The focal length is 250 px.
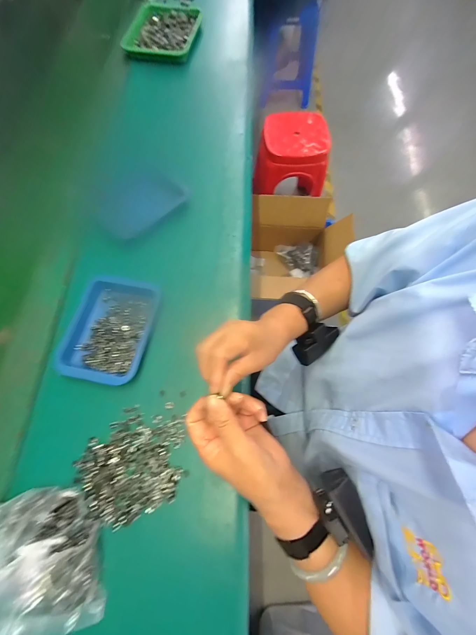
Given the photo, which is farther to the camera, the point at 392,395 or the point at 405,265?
the point at 405,265

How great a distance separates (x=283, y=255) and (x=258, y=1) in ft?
4.827

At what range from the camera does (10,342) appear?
0.397 meters

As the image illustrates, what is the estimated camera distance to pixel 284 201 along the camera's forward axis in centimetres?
101.7

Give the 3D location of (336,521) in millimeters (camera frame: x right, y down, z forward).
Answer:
(92, 191, 234)

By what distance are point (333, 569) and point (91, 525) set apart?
10.84 inches

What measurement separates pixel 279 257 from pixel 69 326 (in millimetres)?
1032

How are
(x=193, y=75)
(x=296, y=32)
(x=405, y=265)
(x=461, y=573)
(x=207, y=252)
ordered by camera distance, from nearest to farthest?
(x=461, y=573) → (x=405, y=265) → (x=207, y=252) → (x=193, y=75) → (x=296, y=32)

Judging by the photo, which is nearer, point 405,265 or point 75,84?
point 405,265

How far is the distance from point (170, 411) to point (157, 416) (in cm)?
1.9

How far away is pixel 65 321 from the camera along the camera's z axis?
389 millimetres

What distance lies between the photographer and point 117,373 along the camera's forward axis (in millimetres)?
357

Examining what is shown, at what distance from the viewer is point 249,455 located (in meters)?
0.237

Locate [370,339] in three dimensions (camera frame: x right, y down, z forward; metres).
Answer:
(0.150, 0.024, 0.281)

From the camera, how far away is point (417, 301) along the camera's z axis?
0.231 metres

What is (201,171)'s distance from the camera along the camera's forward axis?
0.568 m

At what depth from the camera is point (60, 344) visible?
0.376 meters

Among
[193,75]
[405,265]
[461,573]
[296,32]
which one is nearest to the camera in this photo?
[461,573]

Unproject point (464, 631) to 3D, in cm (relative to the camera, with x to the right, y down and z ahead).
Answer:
(14.8, 20.5, 16.3)

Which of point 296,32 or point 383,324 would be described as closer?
point 383,324

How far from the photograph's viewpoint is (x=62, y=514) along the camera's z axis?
11.53 inches

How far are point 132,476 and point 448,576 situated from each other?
314mm

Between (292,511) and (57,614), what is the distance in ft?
0.856
